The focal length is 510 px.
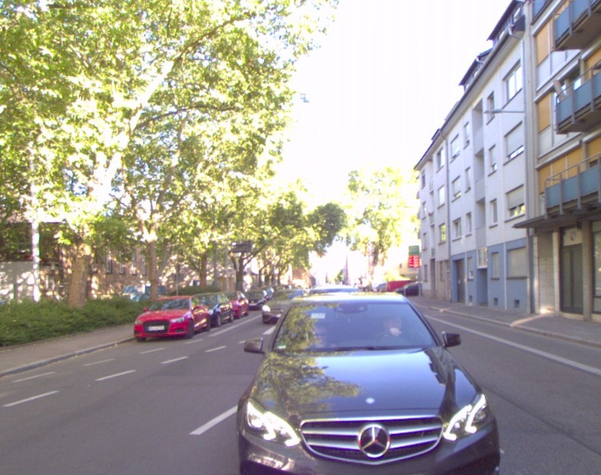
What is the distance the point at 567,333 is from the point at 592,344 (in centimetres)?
225

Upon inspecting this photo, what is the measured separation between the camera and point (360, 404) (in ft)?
10.9

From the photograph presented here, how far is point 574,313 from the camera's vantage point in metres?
17.4

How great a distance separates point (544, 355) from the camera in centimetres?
1088

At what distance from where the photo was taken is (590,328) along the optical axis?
49.7ft

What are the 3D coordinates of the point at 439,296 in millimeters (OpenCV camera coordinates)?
(11437, 4893, 40284)

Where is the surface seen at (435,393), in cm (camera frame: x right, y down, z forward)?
(98, 113, 350)

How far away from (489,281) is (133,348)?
63.6 ft

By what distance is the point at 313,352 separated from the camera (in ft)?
17.4

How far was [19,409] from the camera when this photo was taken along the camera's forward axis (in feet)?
25.0

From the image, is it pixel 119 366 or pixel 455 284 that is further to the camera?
pixel 455 284

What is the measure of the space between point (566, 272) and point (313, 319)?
16.4 meters

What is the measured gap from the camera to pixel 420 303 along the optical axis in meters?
38.1

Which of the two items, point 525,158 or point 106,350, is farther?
point 525,158

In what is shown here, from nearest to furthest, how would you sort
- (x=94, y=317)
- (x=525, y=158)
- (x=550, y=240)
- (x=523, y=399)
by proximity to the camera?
(x=523, y=399)
(x=94, y=317)
(x=550, y=240)
(x=525, y=158)

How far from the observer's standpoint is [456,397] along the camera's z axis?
353cm

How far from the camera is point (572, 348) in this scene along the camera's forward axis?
1206 centimetres

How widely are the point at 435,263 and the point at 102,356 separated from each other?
112 feet

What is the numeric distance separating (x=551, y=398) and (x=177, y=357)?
9.01m

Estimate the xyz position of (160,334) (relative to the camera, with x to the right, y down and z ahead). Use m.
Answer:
(-4.33, 3.11, 15.90)

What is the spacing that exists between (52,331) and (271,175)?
1960cm

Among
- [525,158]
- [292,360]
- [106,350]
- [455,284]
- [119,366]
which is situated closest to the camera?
[292,360]

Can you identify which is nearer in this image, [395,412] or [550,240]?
[395,412]
